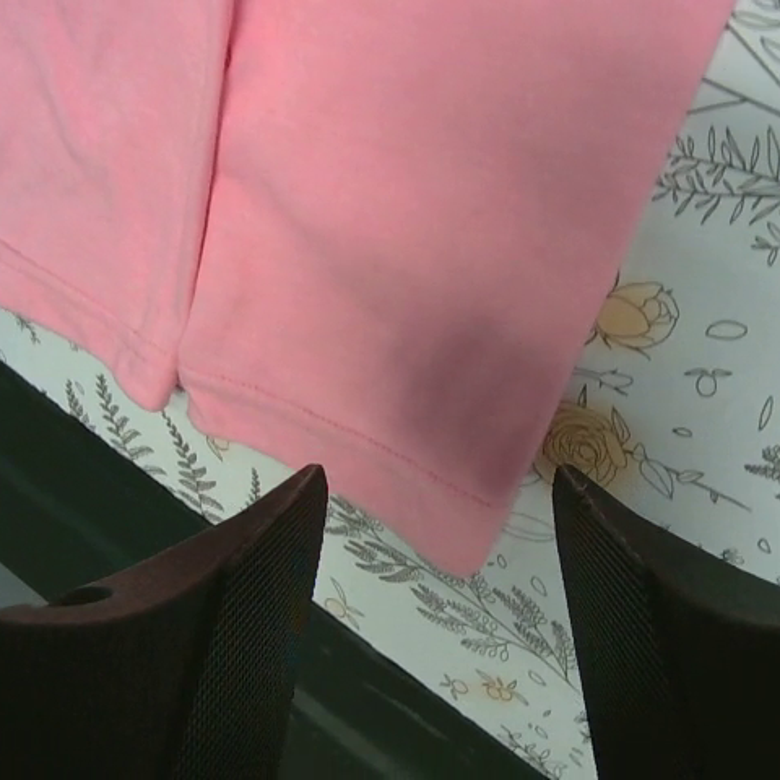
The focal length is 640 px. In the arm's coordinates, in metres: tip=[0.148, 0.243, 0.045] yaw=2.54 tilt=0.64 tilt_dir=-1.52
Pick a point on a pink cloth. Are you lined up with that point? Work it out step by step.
Pink cloth: pixel (420, 174)
Spot straight below the gripper: (479, 436)
Error right in the image ≈ -0.019 m
Error up in the image ≈ 0.065 m
Image right, in the arm's axes = (cos(yaw), sin(yaw)) = (cos(2.54), sin(2.54)) = (-0.824, 0.566)
Image up, in the arm's axes = (-sin(yaw), cos(yaw)) = (-0.566, -0.824)
Move = error right × image right + error up × image up = -0.019 × (-0.824, 0.566) + 0.065 × (-0.566, -0.824) = (-0.021, -0.064) m
Goal = tip + move = (0.148, 0.243) + (-0.021, -0.064) = (0.127, 0.179) m
Length of the move = √((-0.021)² + (-0.064)²) = 0.067 m
Lined up (within 0.02 m)? 0.067 ≥ 0.02, so no
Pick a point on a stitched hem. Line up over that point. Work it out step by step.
Stitched hem: pixel (5, 277)
Spot straight below the gripper: (479, 436)
Error right in the image ≈ -0.180 m
Error up in the image ≈ 0.029 m
Image right, in the arm's axes = (cos(yaw), sin(yaw)) = (cos(2.54), sin(2.54)) = (-0.824, 0.566)
Image up, in the arm's axes = (-sin(yaw), cos(yaw)) = (-0.566, -0.824)
Move = error right × image right + error up × image up = -0.180 × (-0.824, 0.566) + 0.029 × (-0.566, -0.824) = (0.132, -0.126) m
Goal = tip + move = (0.148, 0.243) + (0.132, -0.126) = (0.280, 0.117) m
Length of the move = √(0.132² + (-0.126)²) = 0.182 m
Lined up before the move (within 0.02 m)? 0.182 ≥ 0.02, so no
